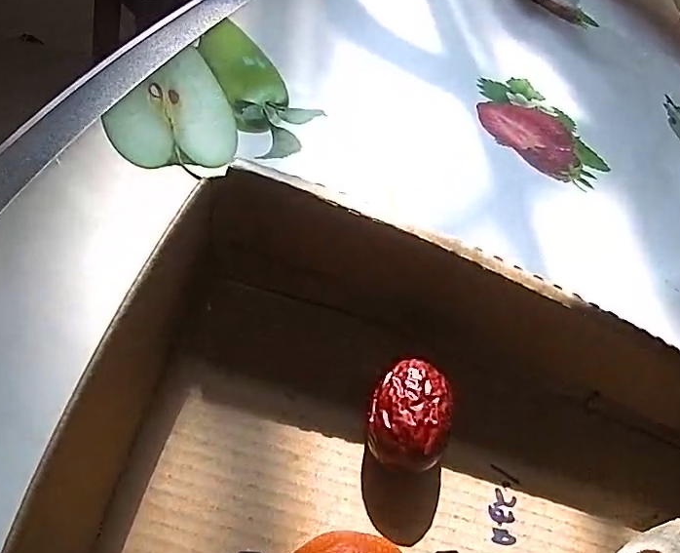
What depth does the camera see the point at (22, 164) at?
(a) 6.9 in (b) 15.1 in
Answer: (a) 6.9 in
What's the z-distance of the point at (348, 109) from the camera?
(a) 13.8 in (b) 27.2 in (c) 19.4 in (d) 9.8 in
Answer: (d) 9.8 in
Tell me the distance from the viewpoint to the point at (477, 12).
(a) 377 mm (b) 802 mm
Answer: (a) 377 mm
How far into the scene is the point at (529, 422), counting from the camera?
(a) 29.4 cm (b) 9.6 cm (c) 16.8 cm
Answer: (c) 16.8 cm
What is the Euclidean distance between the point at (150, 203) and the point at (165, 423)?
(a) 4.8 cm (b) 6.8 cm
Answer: (b) 6.8 cm
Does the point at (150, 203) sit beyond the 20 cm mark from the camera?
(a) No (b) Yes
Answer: (a) No
